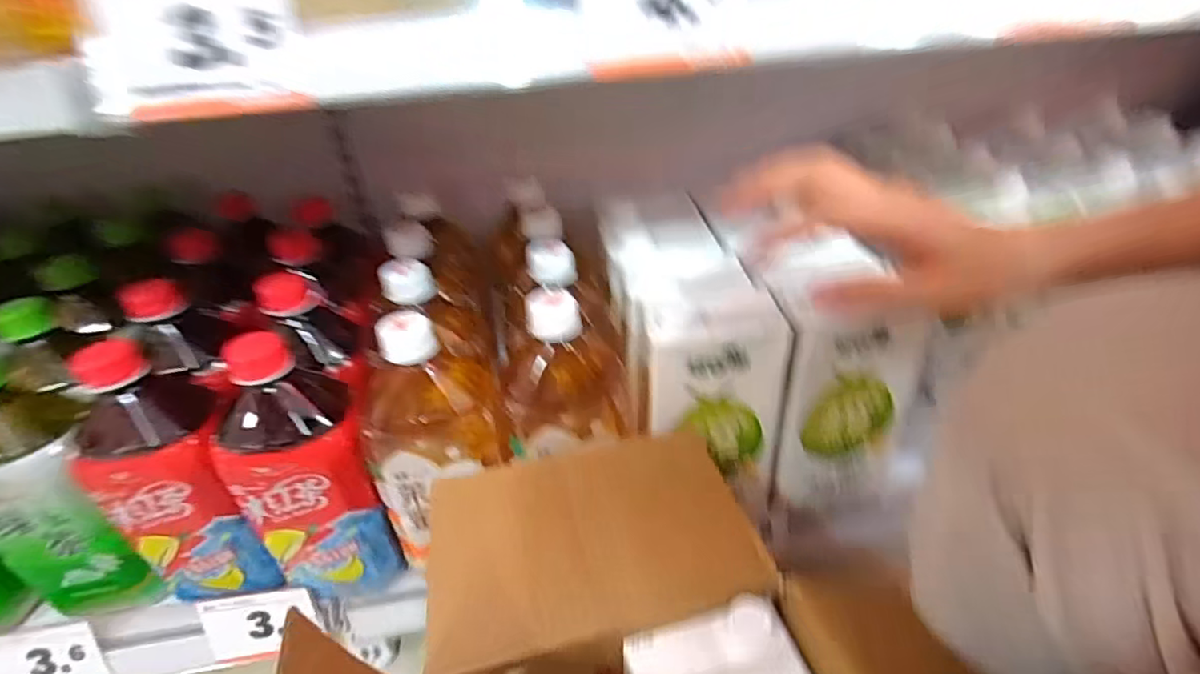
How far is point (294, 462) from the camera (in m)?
0.358
